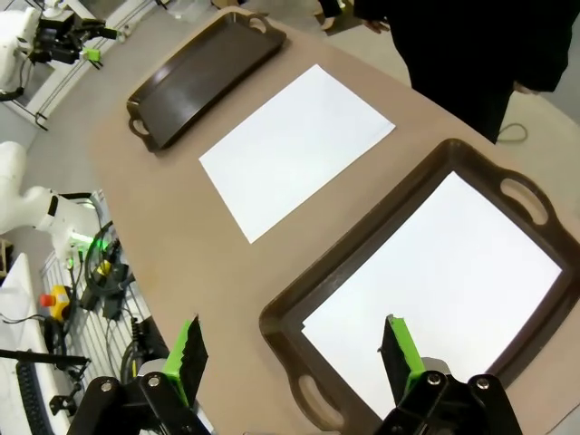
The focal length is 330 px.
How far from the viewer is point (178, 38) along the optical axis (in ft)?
8.587

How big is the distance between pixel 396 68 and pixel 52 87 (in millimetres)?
4113

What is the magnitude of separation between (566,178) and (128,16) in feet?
14.893

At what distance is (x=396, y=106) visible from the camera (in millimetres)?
499

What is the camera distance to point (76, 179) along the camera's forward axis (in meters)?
2.395

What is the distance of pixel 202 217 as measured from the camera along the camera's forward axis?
56.0 centimetres

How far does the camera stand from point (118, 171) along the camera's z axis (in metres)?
0.708

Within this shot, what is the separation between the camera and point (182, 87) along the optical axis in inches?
28.44

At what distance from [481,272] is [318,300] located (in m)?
0.220

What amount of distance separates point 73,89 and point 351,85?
168.77 inches

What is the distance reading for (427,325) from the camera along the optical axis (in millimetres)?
372

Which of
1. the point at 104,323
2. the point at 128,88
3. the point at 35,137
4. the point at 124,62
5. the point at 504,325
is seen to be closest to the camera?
the point at 504,325

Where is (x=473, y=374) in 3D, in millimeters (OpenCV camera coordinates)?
(222, 180, 328)

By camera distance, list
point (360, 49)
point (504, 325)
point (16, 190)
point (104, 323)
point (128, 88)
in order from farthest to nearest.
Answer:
1. point (128, 88)
2. point (360, 49)
3. point (104, 323)
4. point (16, 190)
5. point (504, 325)

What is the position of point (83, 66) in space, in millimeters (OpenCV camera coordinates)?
(-2694, -2084, 3270)

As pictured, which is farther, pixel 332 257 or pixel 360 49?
pixel 360 49

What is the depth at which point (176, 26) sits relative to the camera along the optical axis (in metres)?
2.755

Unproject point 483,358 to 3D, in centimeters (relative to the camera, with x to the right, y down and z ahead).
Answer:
(23.5, 16.0, 33.1)

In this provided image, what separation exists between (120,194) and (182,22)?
9.728 feet

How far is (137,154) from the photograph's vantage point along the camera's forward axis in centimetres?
70.0

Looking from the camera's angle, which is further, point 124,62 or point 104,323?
point 124,62

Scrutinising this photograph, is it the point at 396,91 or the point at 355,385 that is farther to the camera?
the point at 396,91

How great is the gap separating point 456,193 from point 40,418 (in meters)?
1.116
